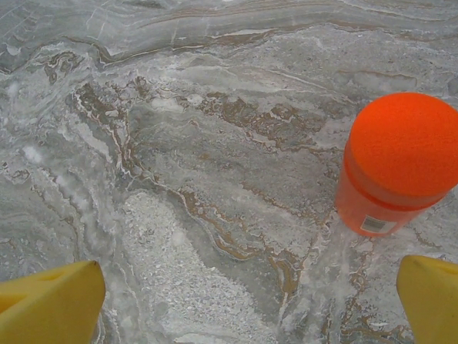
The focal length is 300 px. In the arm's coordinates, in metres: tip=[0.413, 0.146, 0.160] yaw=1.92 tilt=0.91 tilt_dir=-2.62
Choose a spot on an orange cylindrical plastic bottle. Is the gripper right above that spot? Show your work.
Orange cylindrical plastic bottle: pixel (409, 150)
Where the gripper would land: (293, 291)
Error right in the image: about 0.064 m
Error up in the image: about 0.050 m
Image right, in the arm's axes = (cos(yaw), sin(yaw)) = (cos(1.92), sin(1.92)) = (-0.342, 0.940)
Image up, in the arm's axes = (-sin(yaw), cos(yaw)) = (-0.940, -0.342)
Move = error right * image right + error up * image up = 0.064 * (-0.342, 0.940) + 0.050 * (-0.940, -0.342) = (-0.069, 0.043) m
New position = tip + move = (0.413, 0.146) + (-0.069, 0.043) = (0.344, 0.189) m
Length of the move = sqrt((-0.069)^2 + 0.043^2) = 0.081 m
Lined up (within 0.02 m)? 0.081 >= 0.02, so no
